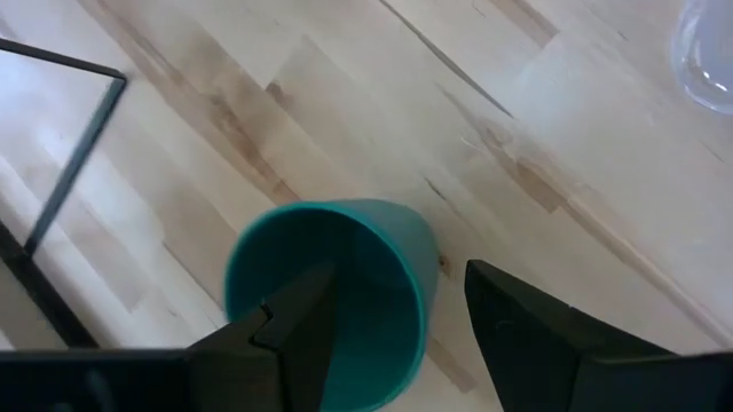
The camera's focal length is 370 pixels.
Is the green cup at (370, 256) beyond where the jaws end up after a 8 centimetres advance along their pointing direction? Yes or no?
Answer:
Yes.
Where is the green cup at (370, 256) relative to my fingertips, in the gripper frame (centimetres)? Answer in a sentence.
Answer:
The TCP reaches the green cup at (370, 256) after a tool-frame translation of 1.0 centimetres to the left, 4.6 centimetres down and 10.1 centimetres forward.
